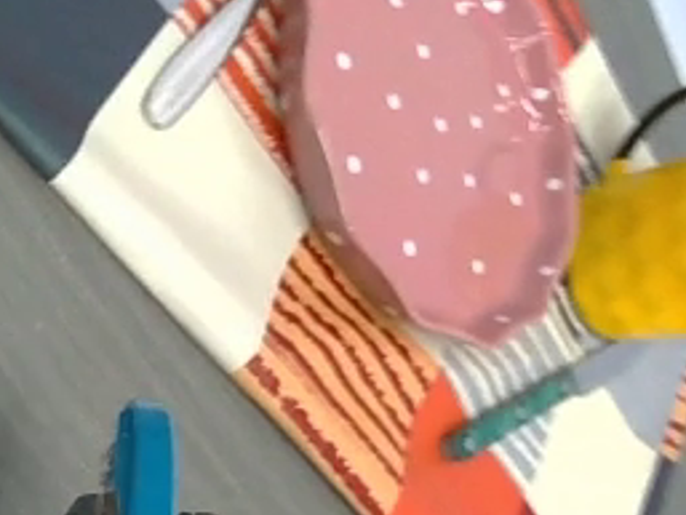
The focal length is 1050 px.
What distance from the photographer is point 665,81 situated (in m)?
0.699

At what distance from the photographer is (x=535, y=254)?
0.505 m

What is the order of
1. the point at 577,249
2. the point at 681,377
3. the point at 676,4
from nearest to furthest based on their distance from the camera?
1. the point at 577,249
2. the point at 681,377
3. the point at 676,4

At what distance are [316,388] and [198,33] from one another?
5.15 inches

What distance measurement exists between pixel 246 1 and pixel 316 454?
166 millimetres

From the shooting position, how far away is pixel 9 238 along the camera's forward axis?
300 millimetres

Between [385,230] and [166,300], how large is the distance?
117mm

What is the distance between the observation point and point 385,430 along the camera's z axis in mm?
412

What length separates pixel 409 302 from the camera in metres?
0.430

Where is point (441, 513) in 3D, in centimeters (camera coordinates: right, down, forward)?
(4.0, 10.5, 43.2)

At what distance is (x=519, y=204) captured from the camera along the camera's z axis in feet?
1.679

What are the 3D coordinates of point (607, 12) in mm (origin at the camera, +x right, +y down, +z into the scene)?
(145, -135, 644)

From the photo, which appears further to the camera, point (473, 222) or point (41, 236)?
point (473, 222)

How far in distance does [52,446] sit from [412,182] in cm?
20.6

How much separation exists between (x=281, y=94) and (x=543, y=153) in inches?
6.94

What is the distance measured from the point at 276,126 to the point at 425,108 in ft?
0.289

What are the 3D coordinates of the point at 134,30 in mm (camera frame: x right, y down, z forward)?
(-69, -75, 352)

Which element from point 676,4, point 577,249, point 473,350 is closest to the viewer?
point 473,350

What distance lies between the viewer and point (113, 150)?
0.334 m

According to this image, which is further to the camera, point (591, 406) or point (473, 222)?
point (591, 406)

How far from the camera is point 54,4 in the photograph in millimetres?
327

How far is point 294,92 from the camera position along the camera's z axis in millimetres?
388

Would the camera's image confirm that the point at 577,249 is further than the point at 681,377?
No
